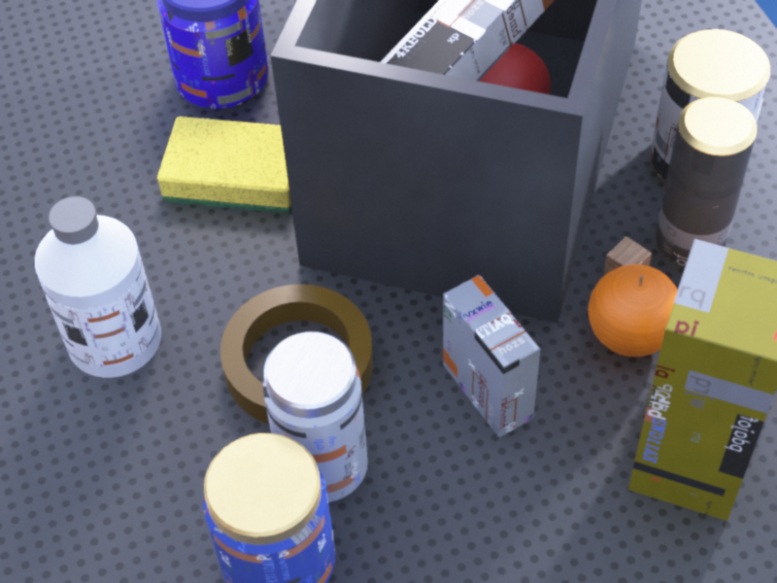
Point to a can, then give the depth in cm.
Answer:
[704, 176], 95.2 cm

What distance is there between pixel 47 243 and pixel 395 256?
0.247 m

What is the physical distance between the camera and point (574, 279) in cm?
103.6

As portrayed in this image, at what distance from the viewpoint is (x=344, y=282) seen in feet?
3.417

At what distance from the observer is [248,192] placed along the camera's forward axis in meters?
1.067

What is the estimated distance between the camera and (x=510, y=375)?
899mm

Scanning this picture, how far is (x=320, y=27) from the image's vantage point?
92.7cm

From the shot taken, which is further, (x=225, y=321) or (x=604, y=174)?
(x=604, y=174)

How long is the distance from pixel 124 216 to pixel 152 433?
0.659ft

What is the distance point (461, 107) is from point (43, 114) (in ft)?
1.457

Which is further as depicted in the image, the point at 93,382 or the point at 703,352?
the point at 93,382

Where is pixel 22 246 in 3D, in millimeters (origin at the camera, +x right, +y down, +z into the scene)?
(-283, -35, 1071)

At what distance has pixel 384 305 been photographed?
3.372 ft

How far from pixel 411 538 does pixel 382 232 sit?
218mm

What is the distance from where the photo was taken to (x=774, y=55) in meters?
1.166

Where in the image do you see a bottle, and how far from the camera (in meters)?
(97,290), 0.918 meters

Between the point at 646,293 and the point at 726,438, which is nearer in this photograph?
the point at 726,438

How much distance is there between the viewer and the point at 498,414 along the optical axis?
0.936 meters

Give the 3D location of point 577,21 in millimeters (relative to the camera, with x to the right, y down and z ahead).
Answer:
(159, -226, 1164)
